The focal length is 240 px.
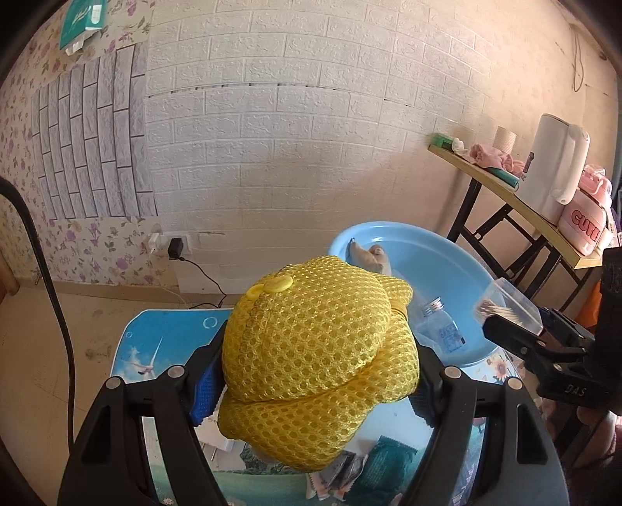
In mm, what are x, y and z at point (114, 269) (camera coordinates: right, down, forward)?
(-867, 43, 782)

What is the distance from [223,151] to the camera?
0.595 meters

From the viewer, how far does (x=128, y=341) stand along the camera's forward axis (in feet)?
0.793

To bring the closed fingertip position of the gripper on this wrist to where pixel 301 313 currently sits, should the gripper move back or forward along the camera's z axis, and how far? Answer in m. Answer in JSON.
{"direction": "back", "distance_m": 0.045}

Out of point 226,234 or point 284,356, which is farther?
point 226,234

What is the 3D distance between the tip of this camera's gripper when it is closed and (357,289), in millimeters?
48

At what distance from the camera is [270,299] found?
90 millimetres

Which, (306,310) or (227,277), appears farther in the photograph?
(227,277)

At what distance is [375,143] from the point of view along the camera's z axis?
639 mm

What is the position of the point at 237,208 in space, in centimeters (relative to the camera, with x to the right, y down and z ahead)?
(-23.8, -16.2, 71.9)

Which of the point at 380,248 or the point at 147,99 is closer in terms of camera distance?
the point at 380,248

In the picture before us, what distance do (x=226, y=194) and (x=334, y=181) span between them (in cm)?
33.6

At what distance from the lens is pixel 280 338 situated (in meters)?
0.079

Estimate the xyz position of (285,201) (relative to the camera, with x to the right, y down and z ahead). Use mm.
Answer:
(-84, -183, 729)

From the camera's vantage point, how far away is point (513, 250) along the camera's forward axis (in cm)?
84.8

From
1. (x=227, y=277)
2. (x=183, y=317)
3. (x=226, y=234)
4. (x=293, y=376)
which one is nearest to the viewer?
(x=293, y=376)

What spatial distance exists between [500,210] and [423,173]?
11.93 inches

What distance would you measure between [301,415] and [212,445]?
0.196 m

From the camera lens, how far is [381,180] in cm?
72.0

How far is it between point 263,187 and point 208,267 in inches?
15.04

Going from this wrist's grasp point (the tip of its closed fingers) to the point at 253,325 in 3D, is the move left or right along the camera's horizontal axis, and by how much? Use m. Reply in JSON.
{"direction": "left", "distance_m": 0.021}

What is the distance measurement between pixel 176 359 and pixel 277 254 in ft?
2.068

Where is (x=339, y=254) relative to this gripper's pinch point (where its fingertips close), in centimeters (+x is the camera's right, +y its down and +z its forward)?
(3.4, -4.1, 16.4)

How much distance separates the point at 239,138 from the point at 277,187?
0.190 m

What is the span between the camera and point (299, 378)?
0.072m

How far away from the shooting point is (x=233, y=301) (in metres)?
0.963

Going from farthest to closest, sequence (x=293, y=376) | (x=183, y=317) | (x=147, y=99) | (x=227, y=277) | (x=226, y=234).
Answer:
(x=227, y=277), (x=226, y=234), (x=147, y=99), (x=183, y=317), (x=293, y=376)
